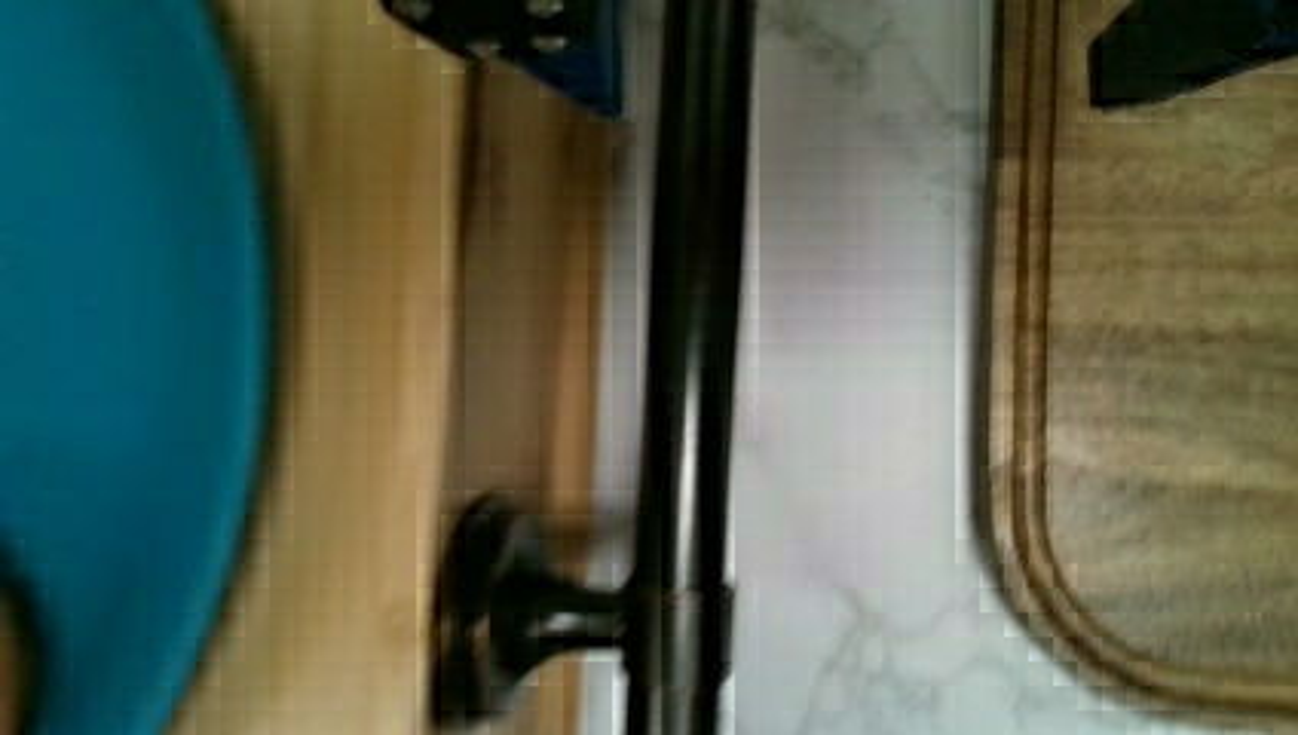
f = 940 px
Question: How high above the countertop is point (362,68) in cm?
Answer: 12.9 cm

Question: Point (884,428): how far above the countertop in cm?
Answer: 0.0 cm

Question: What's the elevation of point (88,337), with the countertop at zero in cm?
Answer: 13.5 cm

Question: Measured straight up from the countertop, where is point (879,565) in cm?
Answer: 0.0 cm

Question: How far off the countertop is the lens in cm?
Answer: 29.3 cm

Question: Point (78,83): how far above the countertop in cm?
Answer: 13.6 cm

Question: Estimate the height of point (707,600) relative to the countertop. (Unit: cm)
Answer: 8.9 cm

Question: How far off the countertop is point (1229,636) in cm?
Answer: 1.5 cm

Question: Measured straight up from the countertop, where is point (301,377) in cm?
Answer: 13.0 cm

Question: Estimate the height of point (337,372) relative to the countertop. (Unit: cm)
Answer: 13.0 cm

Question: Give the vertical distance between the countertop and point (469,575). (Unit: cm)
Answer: 10.3 cm

